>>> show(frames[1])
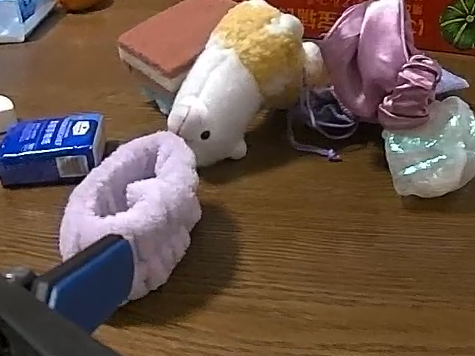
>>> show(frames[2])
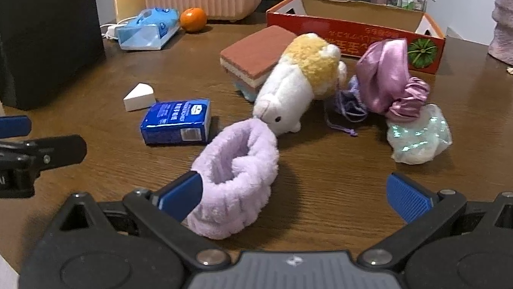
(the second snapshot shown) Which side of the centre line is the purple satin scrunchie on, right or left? right
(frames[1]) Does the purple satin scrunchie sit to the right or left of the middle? right
